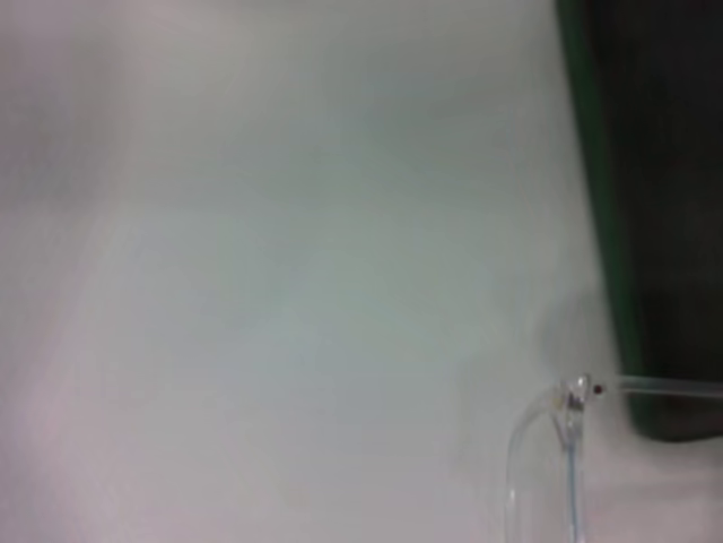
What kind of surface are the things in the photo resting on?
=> A plain, whitish surface
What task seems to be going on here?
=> Possibly putting glasses into a case
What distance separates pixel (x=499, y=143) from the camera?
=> 24.4 centimetres
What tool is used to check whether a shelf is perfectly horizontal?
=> A spirit level
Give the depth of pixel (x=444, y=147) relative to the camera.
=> 24.2 centimetres
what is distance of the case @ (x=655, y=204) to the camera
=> 23.3 centimetres
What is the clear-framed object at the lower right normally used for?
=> It looks like a pair of glasses, which are worn over the eyes to help with seeing or to protect them.
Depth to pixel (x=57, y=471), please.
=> 21.4 centimetres
